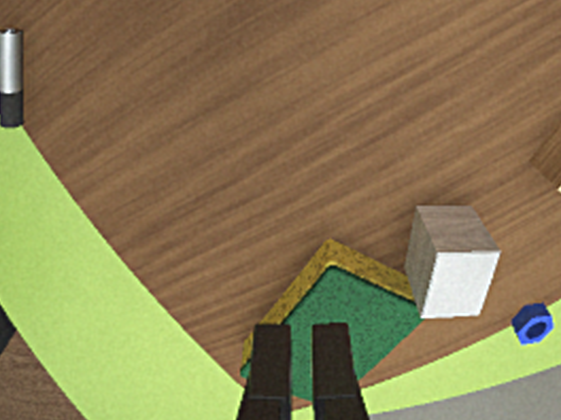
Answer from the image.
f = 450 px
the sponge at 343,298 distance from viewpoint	221 mm.
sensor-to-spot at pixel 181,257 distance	250 mm.
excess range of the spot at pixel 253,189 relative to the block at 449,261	35 mm.
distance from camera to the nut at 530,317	255 mm.
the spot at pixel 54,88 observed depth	202 mm.
